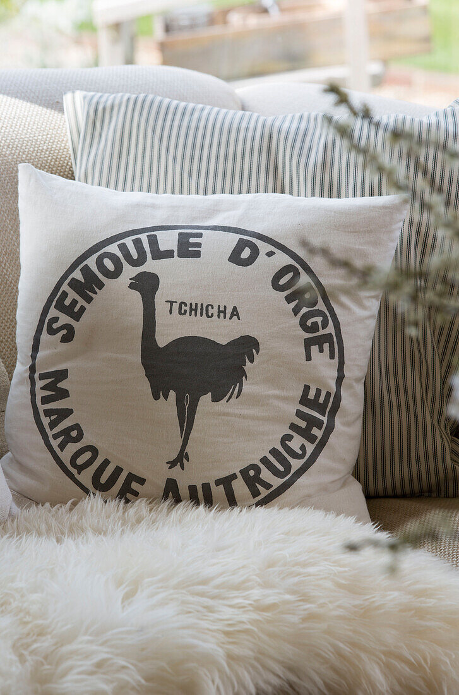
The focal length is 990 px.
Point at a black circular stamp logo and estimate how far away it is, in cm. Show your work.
Location: (187, 367)
Opposite edges: (29, 373), (343, 361)
Size in pixels = sqrt((343 - 29)**2 + (373 - 361)**2) = 314 px
True size ~ 37.0 cm
Distance from the camera = focal length * true size / size in pixels = 990 * 37.0 / 314 = 116.7 cm
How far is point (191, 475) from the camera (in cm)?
115.5
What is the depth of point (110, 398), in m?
1.164
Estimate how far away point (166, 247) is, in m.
1.182
